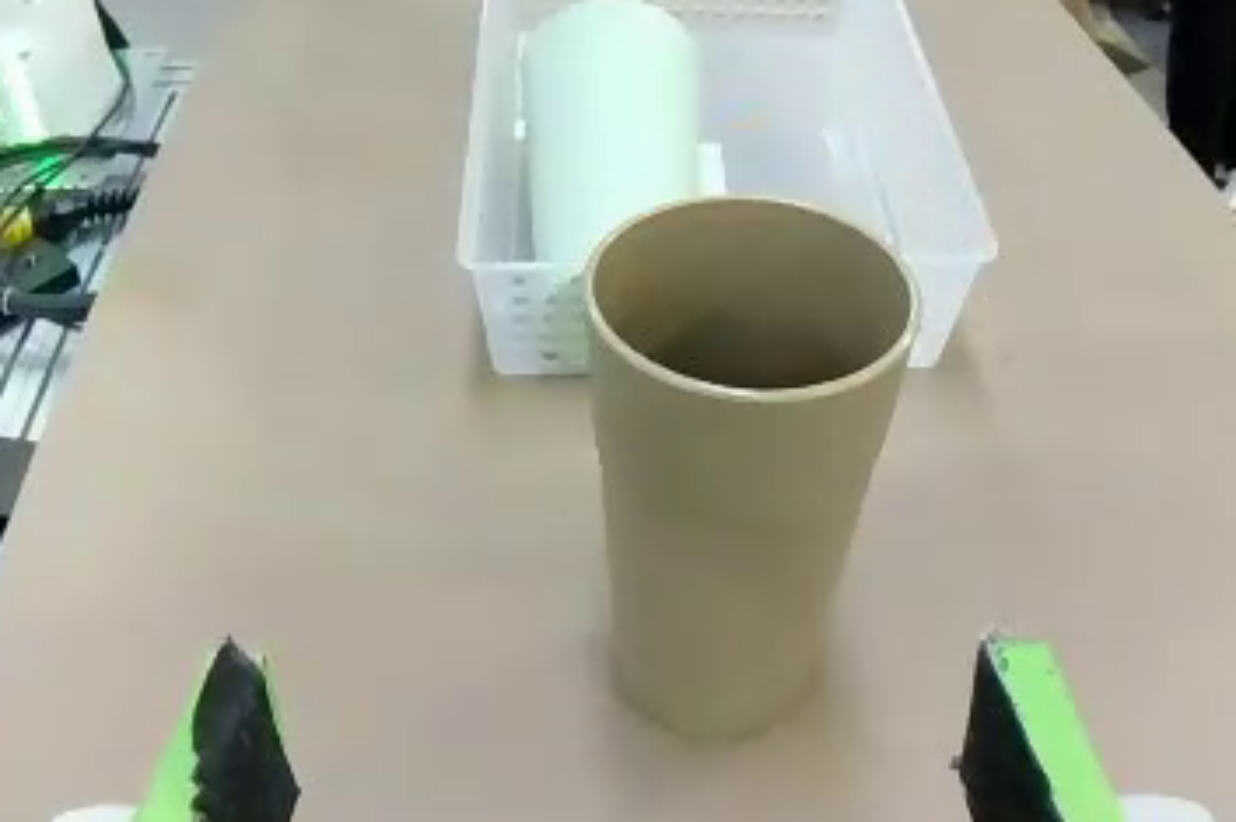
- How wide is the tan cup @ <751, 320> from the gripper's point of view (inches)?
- 2.7 inches
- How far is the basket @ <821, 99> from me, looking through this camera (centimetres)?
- 72.6 centimetres
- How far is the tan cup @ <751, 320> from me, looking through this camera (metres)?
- 0.374 metres
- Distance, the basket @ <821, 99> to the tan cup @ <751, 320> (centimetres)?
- 37.9 centimetres
